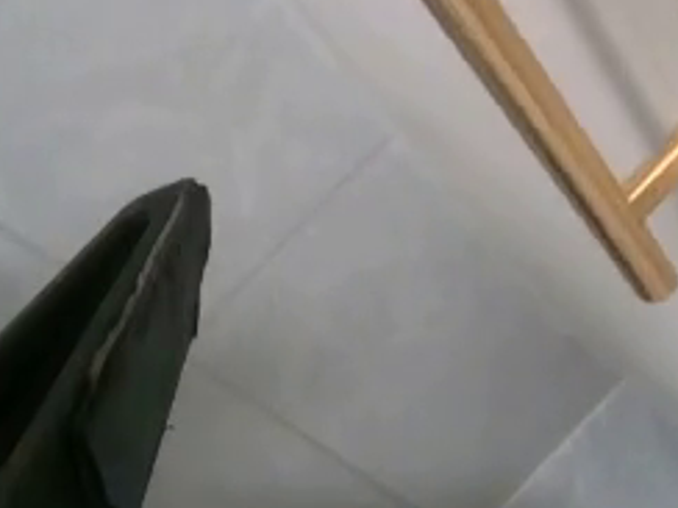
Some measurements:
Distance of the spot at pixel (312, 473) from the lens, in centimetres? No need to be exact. approximately 74 centimetres
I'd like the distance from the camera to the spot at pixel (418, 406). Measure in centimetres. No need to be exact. approximately 75 centimetres
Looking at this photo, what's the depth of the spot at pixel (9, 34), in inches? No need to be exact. approximately 19 inches
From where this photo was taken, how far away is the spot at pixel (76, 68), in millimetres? approximately 504 millimetres
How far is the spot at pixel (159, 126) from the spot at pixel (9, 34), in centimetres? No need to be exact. approximately 9 centimetres
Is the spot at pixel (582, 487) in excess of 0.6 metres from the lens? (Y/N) Y
